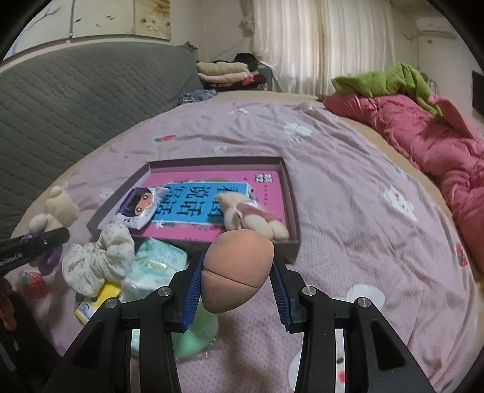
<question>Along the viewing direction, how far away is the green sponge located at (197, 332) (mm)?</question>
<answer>121</answer>
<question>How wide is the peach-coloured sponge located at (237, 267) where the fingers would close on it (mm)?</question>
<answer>36</answer>
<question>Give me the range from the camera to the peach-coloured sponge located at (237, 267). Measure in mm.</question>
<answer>93</answer>
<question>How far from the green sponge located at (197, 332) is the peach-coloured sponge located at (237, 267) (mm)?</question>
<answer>80</answer>
